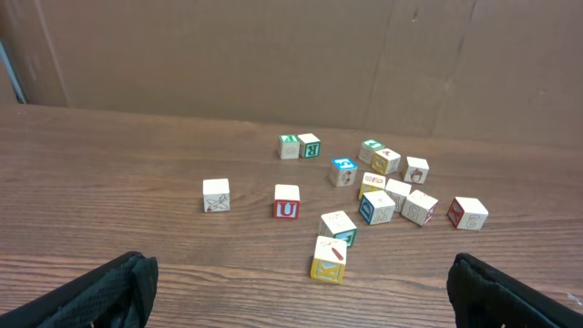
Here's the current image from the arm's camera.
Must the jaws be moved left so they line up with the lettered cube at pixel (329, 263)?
No.
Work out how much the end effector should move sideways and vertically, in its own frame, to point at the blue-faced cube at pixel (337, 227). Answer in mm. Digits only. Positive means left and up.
[-47, -124]
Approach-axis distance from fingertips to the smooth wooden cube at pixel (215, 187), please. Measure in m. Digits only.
0.234
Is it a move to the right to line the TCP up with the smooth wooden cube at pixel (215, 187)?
No.
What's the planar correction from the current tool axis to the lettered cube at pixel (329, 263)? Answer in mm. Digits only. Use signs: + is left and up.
[-34, -131]
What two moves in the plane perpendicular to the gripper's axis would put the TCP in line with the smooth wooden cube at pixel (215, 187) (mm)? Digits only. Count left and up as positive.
[92, -107]
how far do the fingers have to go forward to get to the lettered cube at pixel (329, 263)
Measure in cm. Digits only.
13.5
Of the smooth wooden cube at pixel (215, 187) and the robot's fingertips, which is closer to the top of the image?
The smooth wooden cube at pixel (215, 187).
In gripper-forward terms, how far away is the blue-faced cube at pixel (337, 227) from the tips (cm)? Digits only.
18.0
